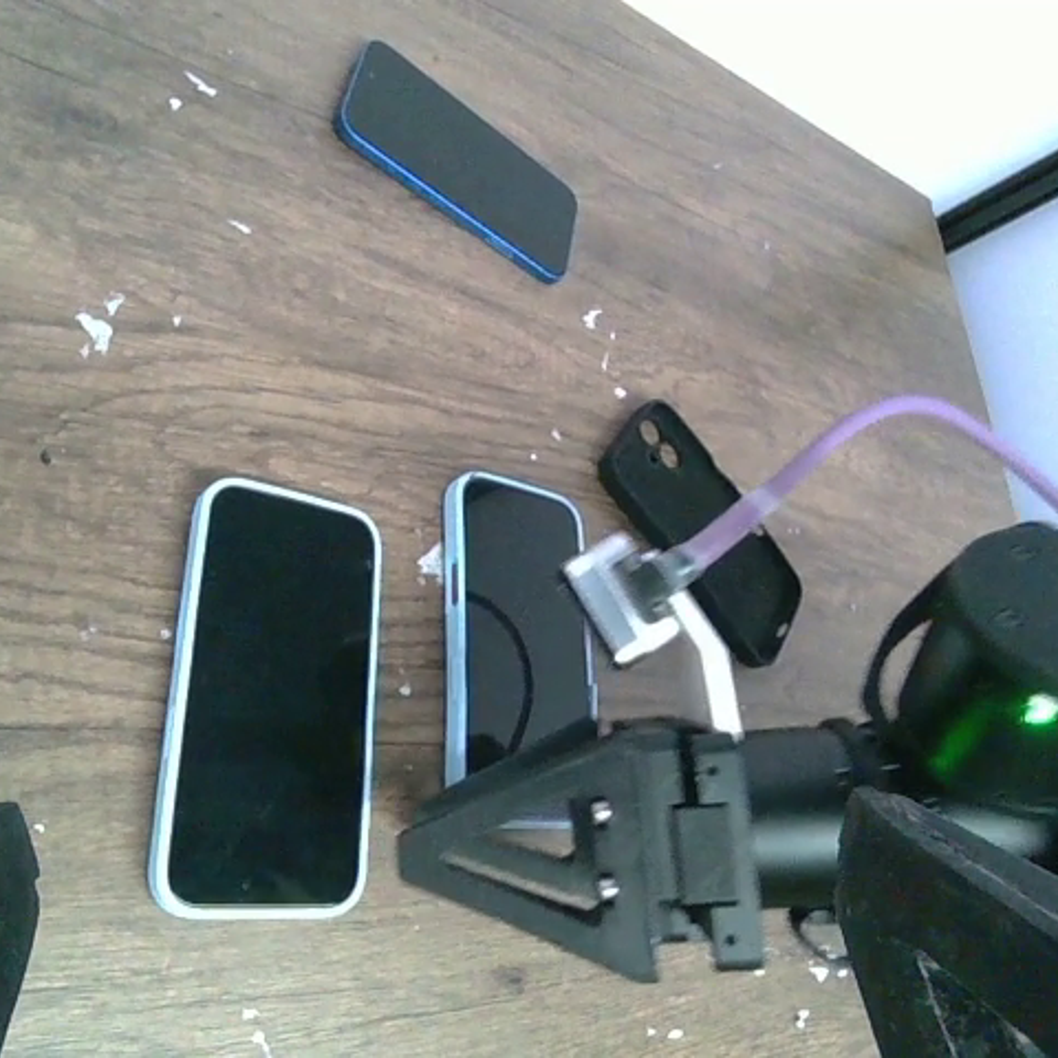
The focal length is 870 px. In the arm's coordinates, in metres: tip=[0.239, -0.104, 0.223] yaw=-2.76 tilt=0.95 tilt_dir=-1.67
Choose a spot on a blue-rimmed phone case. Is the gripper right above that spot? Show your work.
Blue-rimmed phone case: pixel (519, 640)
Where the gripper would land: (51, 863)
Offset right in the image ≈ 0.177 m
Offset up in the image ≈ 0.093 m
Image right, in the arm's axes = (cos(yaw), sin(yaw)) = (cos(-2.76), sin(-2.76)) = (-0.928, -0.372)
Image up, in the arm's axes = (-sin(yaw), cos(yaw)) = (0.372, -0.928)
Move = offset right × image right + offset up × image up = 0.177 × (-0.928, -0.372) + 0.093 × (0.372, -0.928) = (-0.130, -0.152) m
New position = tip + move = (0.239, -0.104) + (-0.130, -0.152) = (0.109, -0.256) m
Distance to move = √((-0.130)² + (-0.152)²) = 0.200 m
Lined up (within 0.02 m)? 0.200 ≥ 0.02, so no
